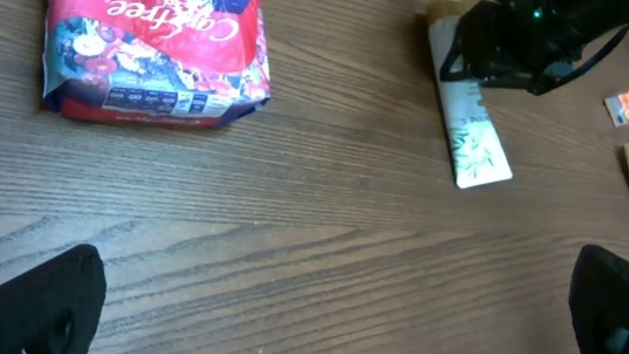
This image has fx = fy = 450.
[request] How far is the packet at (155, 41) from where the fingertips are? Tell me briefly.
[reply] Roughly 20.5 cm.
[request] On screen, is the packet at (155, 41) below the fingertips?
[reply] No.
